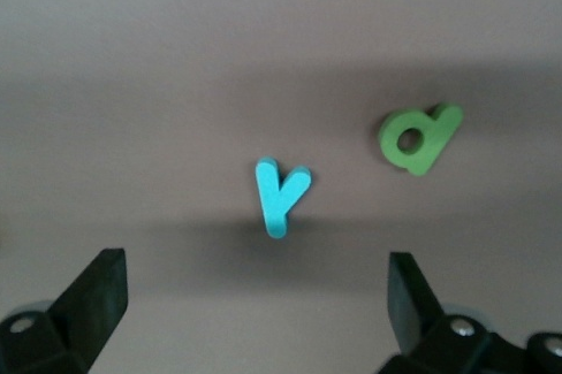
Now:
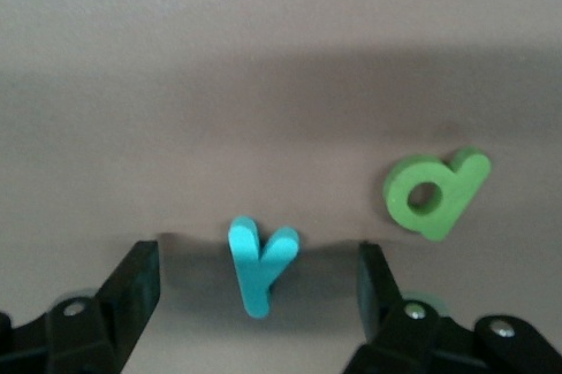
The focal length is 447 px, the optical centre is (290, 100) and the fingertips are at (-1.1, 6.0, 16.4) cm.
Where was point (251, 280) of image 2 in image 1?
[272, 205]
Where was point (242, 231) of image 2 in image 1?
[266, 167]
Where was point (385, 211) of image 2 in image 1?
[379, 152]
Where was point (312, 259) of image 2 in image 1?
[321, 192]
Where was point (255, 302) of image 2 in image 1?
[275, 223]
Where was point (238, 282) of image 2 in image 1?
[262, 206]
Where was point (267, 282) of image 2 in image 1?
[285, 209]
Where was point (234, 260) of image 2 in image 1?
[259, 188]
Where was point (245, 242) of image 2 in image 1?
[269, 174]
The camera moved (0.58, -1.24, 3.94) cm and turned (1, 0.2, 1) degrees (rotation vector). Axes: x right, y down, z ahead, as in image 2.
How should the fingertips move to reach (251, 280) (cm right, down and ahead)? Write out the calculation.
Match in image 1: (272, 205)
Lens distortion: small
Corrected for the turn = (272, 205) rotated by (-1, -0.2, -1) degrees = (272, 214)
Shift in y = 214 - 280 = -66 px
Pixels from centre = 214 - 100 = 114 px
Depth = (focal length * move down - pixels from centre * move ahead) / shift = (447 * (-1.24) - 114 * 3.94) / (-66) = (-554.28 - 449.16) / (-66) = -1003.44 / (-66) = 15.2 cm
Right of the camera = (x - centre x) * depth / focal length = (251 - 290) * 15.2 / 447 = -1.3 cm
Down from the camera = (y - centre y) * depth / focal length = (280 - 100) * 15.2 / 447 = 6.1 cm
From the fingertips = (right, down, depth) - fingertips = (-1.3, 6.1, 15.2) - (-1.1, 6.0, 16.4) = (-0.2, 0.1, -1.2) cm
Between the fingers? yes
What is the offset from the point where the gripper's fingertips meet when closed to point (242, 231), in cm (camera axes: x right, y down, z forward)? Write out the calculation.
Match in image 1: (266, 167)
Lens distortion: small
Corrected for the turn = (266, 167) rotated by (-1, -0.2, -1) degrees = (266, 175)
Shift in y = 175 - 231 = -56 px
Pixels from centre = 175 - 100 = 75 px
Depth = (focal length * move down - pixels from centre * move ahead) / shift = (447 * (-1.24) - 75 * 3.94) / (-56) = (-554.28 - 295.5) / (-56) = -849.78 / (-56) = 15.2 cm
Right of the camera = (x - centre x) * depth / focal length = (242 - 290) * 15.2 / 447 = -1.6 cm
Down from the camera = (y - centre y) * depth / focal length = (231 - 100) * 15.2 / 447 = 4.5 cm
From the fingertips = (right, down, depth) - fingertips = (-1.6, 4.5, 15.2) - (-1.1, 6.0, 16.4) = (-0.5, -1.5, -1.2) cm
Between the fingers? maybe
